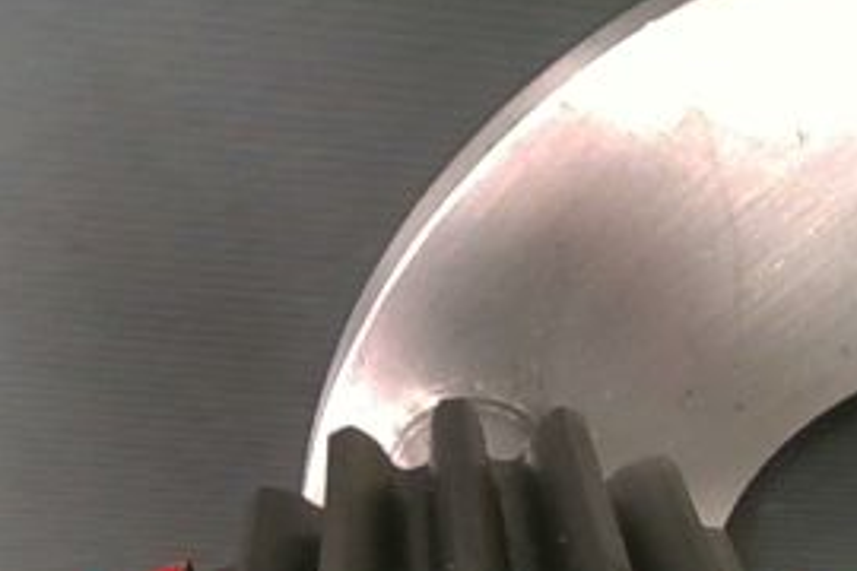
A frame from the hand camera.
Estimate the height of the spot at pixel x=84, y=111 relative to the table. 0.0 in
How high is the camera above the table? 4.4 in
